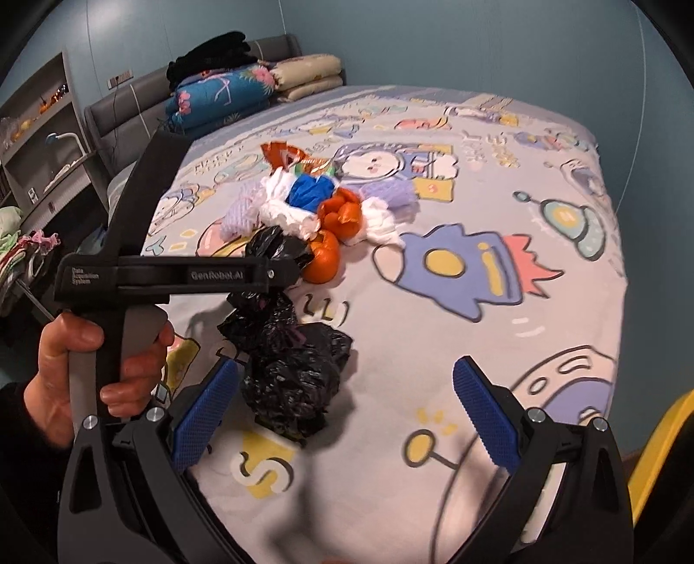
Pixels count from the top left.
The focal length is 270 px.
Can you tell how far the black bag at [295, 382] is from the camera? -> ~142 mm
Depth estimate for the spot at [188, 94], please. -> ~938 mm
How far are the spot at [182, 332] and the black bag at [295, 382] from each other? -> ~180 mm
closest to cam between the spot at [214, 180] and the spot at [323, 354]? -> the spot at [323, 354]
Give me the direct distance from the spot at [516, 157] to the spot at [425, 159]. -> ~207 mm
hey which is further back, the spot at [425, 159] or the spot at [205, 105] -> the spot at [205, 105]
